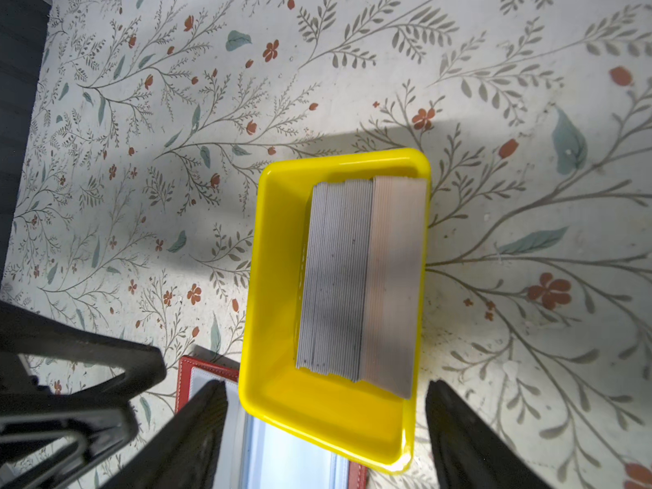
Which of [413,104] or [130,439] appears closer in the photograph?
[130,439]

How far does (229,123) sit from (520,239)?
0.227m

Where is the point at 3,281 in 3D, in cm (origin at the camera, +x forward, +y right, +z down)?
(44.2, -51.9, 5.5)

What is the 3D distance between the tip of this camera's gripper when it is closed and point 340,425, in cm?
5.3

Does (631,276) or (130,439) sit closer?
(130,439)

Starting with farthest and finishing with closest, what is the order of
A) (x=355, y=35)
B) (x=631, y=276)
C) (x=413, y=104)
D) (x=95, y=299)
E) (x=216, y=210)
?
(x=95, y=299) → (x=216, y=210) → (x=355, y=35) → (x=413, y=104) → (x=631, y=276)

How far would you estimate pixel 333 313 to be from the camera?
0.414ft

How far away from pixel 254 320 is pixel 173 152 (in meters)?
0.200

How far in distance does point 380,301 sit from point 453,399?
4.3 centimetres

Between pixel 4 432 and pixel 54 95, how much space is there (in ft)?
1.771

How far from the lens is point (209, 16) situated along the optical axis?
261mm

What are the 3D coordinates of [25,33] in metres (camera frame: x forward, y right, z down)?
(0.485, -0.540, -0.357)

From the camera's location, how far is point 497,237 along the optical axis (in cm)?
13.9

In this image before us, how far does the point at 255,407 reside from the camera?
0.489 feet

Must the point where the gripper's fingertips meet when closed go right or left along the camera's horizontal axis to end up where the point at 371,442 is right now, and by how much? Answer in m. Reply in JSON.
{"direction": "right", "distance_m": 0.021}

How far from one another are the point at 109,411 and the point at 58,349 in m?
0.042

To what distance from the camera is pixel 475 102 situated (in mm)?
148

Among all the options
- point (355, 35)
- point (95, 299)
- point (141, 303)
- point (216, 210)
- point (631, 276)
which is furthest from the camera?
point (95, 299)

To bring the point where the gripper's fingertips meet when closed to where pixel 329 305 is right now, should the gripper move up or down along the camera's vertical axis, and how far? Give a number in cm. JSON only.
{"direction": "up", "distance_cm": 2.2}

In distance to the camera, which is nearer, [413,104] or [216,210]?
[413,104]

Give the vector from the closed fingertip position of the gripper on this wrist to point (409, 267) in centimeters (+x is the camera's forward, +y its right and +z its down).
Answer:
(1.7, 3.5, -4.0)

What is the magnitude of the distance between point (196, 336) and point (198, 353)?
0.50 inches

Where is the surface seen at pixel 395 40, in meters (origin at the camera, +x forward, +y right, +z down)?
(0.172, 0.045, -0.122)

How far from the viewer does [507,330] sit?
0.439 feet

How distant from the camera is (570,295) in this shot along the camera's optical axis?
124mm

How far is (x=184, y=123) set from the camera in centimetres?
26.5

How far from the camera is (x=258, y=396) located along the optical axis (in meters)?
0.155
